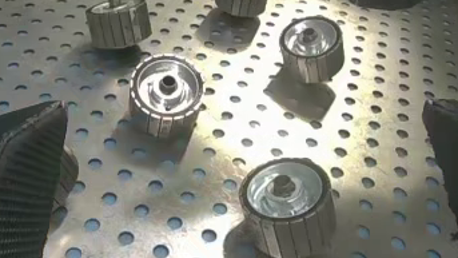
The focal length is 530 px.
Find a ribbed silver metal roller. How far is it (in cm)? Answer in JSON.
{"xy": [285, 195], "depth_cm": 21.7}
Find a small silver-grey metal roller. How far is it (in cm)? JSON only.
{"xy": [311, 40], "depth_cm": 31.1}
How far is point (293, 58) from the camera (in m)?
0.307
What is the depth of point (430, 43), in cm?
36.3
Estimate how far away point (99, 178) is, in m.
0.237
